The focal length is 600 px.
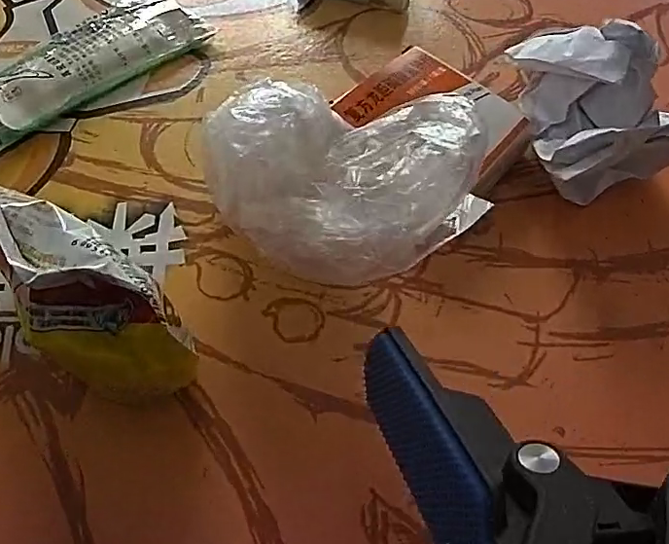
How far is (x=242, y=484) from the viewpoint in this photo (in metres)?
0.136

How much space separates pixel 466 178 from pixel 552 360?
0.066 m

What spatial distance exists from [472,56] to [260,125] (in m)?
0.118

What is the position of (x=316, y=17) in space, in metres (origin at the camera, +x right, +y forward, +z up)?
(-0.004, 0.226, 0.101)

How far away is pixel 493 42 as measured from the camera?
224 millimetres

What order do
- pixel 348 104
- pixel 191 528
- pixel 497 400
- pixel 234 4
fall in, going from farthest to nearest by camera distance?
pixel 234 4
pixel 348 104
pixel 497 400
pixel 191 528

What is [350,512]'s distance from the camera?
0.442ft

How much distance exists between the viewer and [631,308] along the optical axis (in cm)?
16.6

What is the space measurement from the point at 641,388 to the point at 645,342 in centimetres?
1.5

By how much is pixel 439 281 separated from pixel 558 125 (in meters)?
0.062

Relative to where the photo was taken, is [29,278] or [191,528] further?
[191,528]

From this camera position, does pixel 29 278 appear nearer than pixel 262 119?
Yes

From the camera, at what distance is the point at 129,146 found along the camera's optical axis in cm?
18.5

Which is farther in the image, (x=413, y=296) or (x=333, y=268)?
(x=413, y=296)

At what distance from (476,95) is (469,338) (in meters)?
0.077

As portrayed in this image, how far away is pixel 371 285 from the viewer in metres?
0.165

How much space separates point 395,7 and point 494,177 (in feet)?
0.310

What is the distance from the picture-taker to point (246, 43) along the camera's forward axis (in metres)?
0.216

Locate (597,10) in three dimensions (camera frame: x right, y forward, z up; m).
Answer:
(0.132, 0.245, 0.113)

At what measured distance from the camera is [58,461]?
132 mm

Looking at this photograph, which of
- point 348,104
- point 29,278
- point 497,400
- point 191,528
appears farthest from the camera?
point 348,104

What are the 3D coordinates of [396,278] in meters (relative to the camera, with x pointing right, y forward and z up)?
(0.017, 0.167, -0.002)

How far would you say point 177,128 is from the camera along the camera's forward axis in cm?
19.0
